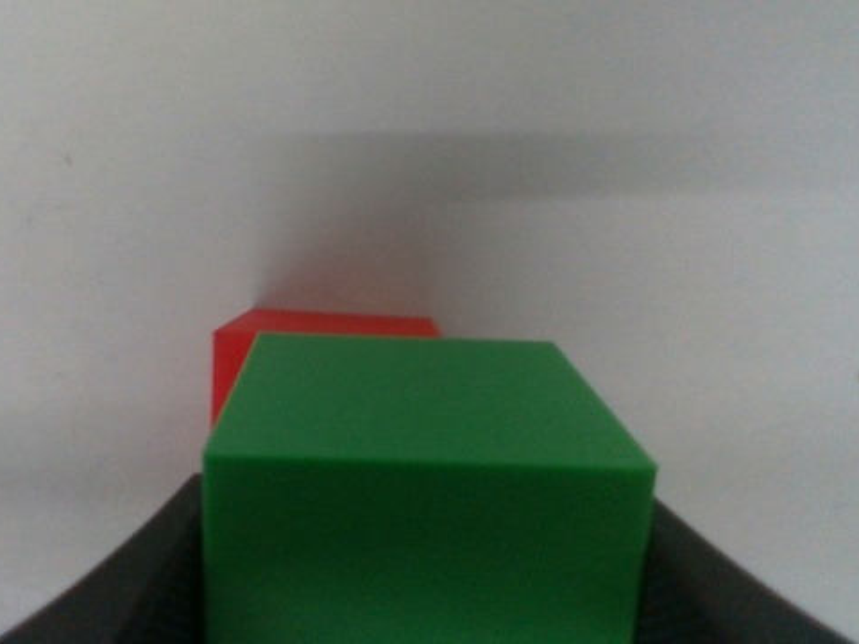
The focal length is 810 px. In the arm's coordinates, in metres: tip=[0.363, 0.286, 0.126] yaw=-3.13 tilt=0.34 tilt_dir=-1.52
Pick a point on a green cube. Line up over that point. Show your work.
Green cube: at (430, 474)
Going straight down, the gripper lands at: (399, 544)
Offset right in the picture ≈ 0.002 m
Offset up in the picture ≈ 0.015 m
Picture right, in the arm's axes = (cos(yaw), sin(yaw)) = (cos(-3.13), sin(-3.13)) = (-1.000, -0.012)
Picture up, in the arm's axes = (-sin(yaw), cos(yaw)) = (0.012, -1.000)
Move = offset right × picture right + offset up × picture up = 0.002 × (-1.000, -0.012) + 0.015 × (0.012, -1.000) = (-0.002, -0.015) m
Goal = tip + move = (0.363, 0.286) + (-0.002, -0.015) = (0.361, 0.271) m
Length of the move = √((-0.002)² + (-0.015)²) = 0.015 m
Already lined up (within 0.02 m)? 0.015 < 0.02, so yes
